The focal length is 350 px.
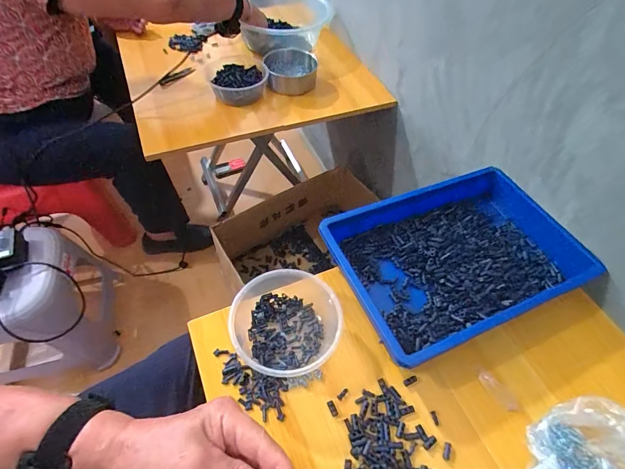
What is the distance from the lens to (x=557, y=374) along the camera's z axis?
0.482 metres

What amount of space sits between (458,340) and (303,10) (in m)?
1.170

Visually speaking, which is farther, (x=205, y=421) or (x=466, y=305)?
(x=466, y=305)

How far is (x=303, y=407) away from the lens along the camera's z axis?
44.3 cm

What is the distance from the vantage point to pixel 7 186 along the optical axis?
894 millimetres

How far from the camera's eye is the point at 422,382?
46.7cm

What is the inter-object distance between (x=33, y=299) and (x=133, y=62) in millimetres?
790

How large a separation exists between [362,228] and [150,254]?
0.816 metres

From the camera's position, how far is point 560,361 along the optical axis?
493mm

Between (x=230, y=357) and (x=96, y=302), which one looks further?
(x=96, y=302)

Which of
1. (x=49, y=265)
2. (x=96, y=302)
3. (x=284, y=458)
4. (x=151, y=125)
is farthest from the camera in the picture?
(x=96, y=302)

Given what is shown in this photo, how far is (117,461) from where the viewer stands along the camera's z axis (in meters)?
0.251

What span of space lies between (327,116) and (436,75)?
0.254 m

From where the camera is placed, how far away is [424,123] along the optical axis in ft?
2.781

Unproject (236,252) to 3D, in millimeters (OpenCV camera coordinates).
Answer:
(-244, 58, 1125)

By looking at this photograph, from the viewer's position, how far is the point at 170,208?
3.537 ft

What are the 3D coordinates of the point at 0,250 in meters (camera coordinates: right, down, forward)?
(-0.655, 0.033, 0.732)

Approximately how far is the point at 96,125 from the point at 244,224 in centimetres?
46.0

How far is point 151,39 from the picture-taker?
1.053 metres

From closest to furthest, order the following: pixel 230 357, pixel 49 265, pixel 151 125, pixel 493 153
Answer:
pixel 230 357
pixel 493 153
pixel 49 265
pixel 151 125

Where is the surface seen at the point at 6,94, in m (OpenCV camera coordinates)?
(-0.668, -0.304, 0.760)

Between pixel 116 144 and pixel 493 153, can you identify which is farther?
pixel 116 144

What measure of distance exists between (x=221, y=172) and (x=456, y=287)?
1.162 meters
